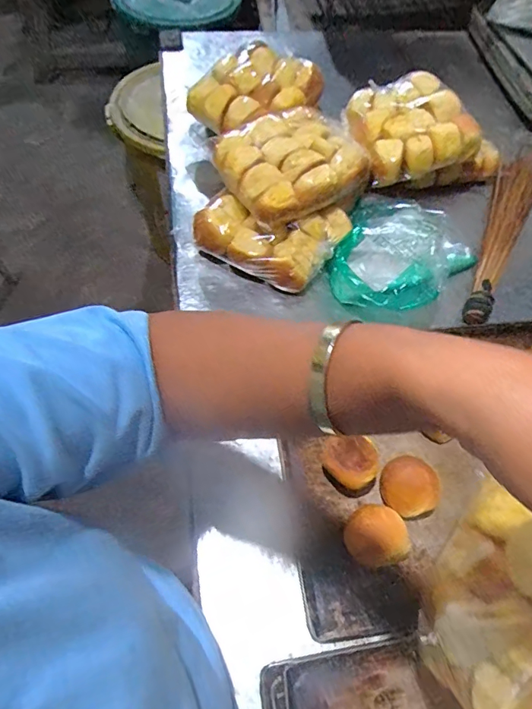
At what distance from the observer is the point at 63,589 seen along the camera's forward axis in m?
0.221

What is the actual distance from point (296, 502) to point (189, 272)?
344mm

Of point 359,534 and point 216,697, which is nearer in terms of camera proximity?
point 216,697

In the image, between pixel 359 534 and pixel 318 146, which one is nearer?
pixel 359 534

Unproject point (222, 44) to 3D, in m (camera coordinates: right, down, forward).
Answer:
(-0.084, -0.597, 0.879)

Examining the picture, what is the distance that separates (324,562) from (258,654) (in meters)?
0.104

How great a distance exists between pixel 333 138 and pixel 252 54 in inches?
7.73

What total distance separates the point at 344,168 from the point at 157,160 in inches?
37.09

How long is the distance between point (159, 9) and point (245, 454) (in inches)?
61.20

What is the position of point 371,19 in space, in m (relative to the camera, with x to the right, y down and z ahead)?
(0.246, -0.783, 1.066)

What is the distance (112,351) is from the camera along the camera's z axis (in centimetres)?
26.3

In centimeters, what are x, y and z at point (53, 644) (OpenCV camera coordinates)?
(-9.6, 13.1, 20.6)

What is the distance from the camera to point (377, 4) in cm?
103.8

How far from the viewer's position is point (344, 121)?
25.77 inches

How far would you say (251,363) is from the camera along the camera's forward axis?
0.802ft

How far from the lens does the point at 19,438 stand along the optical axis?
0.696ft

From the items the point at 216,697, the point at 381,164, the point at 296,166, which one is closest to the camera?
the point at 216,697

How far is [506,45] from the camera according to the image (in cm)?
86.4

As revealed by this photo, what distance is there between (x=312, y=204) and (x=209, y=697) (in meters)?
0.534

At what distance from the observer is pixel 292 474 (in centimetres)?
51.9

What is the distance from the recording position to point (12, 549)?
209mm

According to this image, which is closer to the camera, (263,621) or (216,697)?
(216,697)

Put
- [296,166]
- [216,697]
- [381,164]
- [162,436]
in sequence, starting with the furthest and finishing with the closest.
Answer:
1. [381,164]
2. [296,166]
3. [216,697]
4. [162,436]
